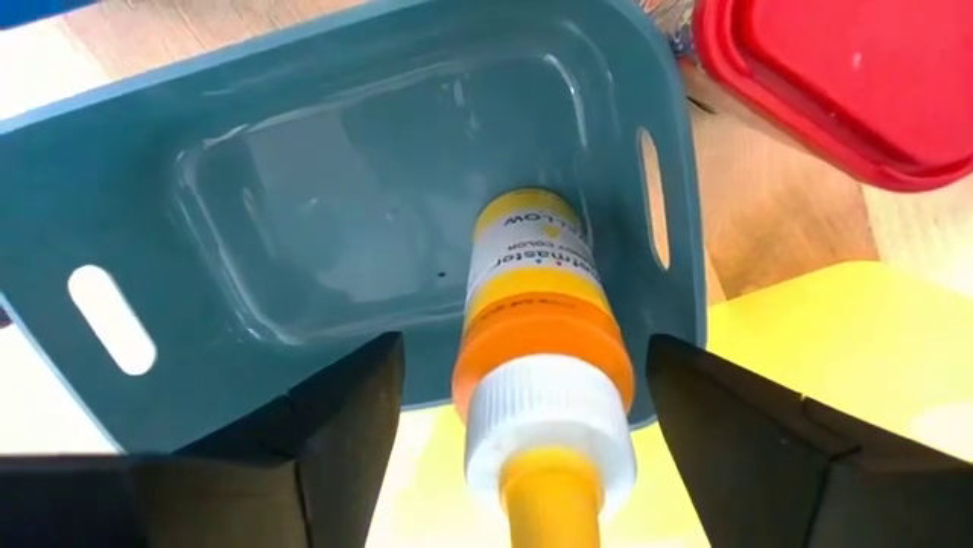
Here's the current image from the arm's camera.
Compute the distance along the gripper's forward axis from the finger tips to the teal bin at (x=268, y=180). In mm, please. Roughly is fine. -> About 62 millimeters.
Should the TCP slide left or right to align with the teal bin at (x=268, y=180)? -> Left!
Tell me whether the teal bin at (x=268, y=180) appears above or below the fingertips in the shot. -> In the shot, the teal bin at (x=268, y=180) is above the fingertips.
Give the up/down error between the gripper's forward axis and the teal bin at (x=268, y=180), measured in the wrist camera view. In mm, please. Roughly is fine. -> Roughly 28 millimeters up.
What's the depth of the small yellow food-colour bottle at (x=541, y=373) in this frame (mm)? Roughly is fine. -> Estimated at 80 millimeters.
